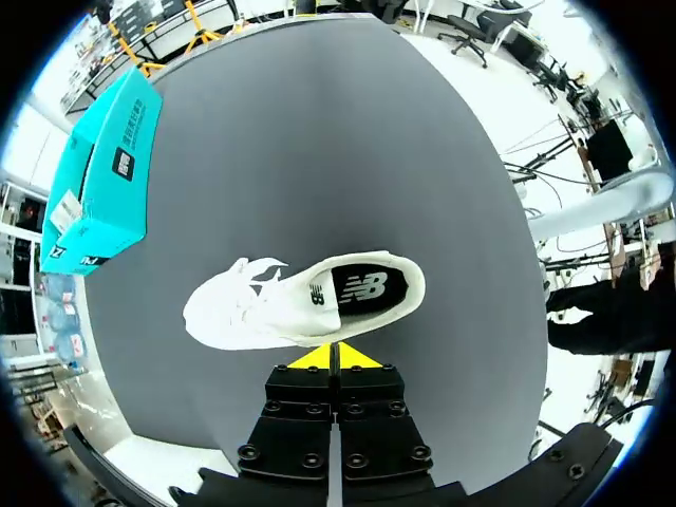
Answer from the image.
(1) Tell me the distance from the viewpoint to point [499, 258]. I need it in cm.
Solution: The camera is 30.3 cm from point [499, 258].
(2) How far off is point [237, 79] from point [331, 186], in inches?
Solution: Roughly 14.3 in.
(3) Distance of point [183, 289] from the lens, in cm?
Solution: 28.2 cm from the camera.
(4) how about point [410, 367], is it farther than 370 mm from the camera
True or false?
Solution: false
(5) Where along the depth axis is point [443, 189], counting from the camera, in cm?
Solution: It's about 31.3 cm away.
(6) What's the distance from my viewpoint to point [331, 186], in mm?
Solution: I'd say 307 mm.
